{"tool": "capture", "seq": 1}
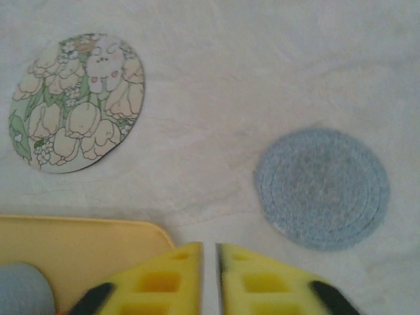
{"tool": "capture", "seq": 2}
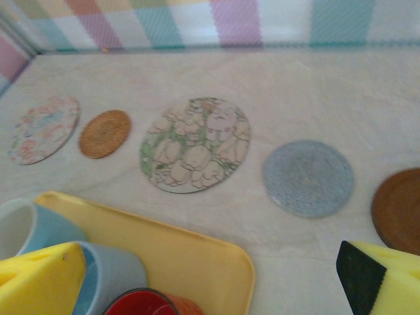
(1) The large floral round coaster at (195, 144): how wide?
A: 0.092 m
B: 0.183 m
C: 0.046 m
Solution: B: 0.183 m
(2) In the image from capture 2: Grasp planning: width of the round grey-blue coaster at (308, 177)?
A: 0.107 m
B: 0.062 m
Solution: A: 0.107 m
